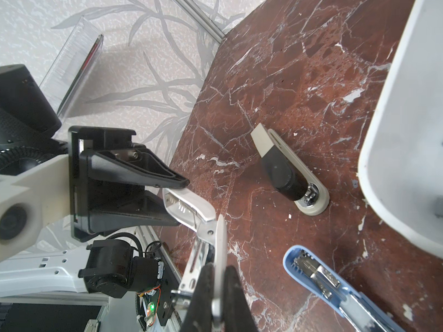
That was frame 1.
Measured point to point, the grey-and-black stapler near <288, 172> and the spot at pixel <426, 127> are 114 millimetres apart.
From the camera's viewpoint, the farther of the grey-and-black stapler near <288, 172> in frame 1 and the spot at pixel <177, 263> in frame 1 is the spot at pixel <177, 263> in frame 1.
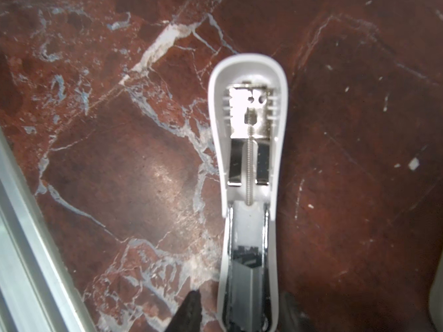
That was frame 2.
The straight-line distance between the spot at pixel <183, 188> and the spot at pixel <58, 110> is 93 millimetres.
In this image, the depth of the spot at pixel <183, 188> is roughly 120 millimetres.
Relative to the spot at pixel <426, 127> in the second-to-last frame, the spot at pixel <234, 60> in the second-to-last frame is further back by 402 millimetres.
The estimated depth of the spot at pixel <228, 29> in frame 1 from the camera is 743 millimetres.
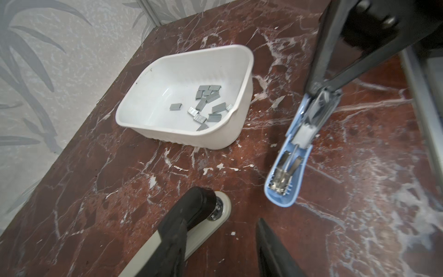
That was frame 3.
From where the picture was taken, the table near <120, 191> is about 282 millimetres away.
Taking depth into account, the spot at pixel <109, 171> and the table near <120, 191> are 66 millimetres apart.
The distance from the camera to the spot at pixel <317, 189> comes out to 174 millimetres.
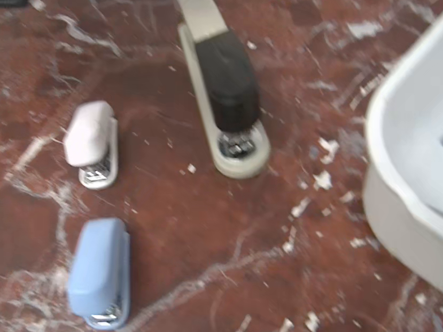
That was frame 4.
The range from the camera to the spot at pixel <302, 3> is 330 millimetres.
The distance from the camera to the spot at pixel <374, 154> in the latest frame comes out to 167 millimetres.
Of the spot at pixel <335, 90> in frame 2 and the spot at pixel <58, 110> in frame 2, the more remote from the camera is the spot at pixel <58, 110> in frame 2.
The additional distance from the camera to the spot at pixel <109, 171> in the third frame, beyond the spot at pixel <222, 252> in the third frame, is 141 millimetres.
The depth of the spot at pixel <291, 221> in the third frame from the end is 105 millimetres.
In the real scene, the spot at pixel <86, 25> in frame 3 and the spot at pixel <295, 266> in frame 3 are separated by 745 millimetres, point to point.
